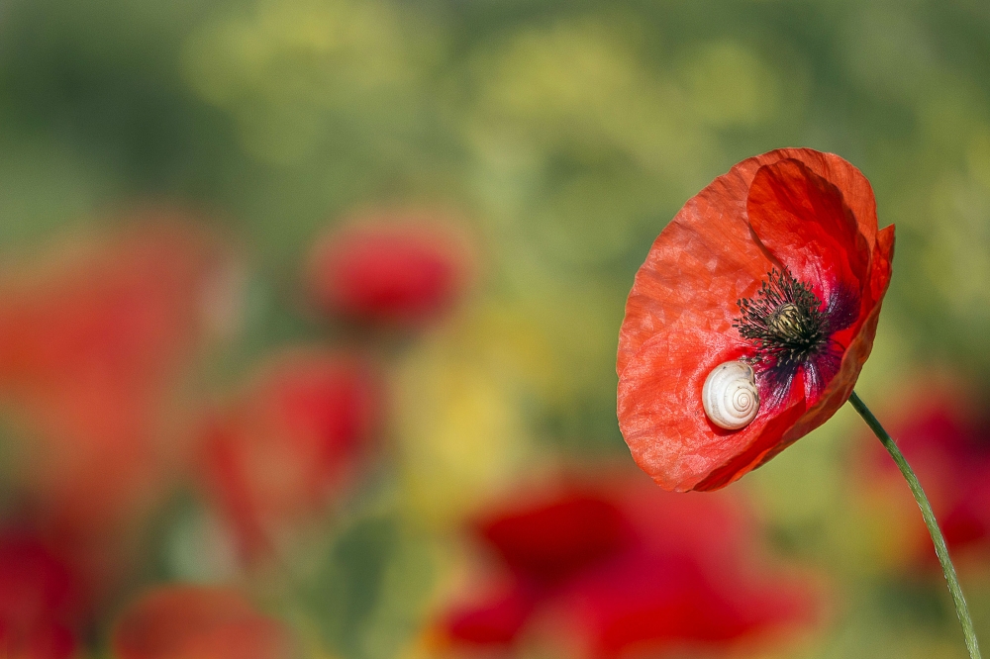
- open gripper how much for the dark stamen cluster @ (783, 321)?
- 15 mm
- The red poppy flower @ (752, 309) — how long is it?
(A) 43 mm
(B) 63 mm
- (B) 63 mm
- Teleop here, how wide is the white snail shell @ (731, 395) so I can set the jaws?
- 11 mm
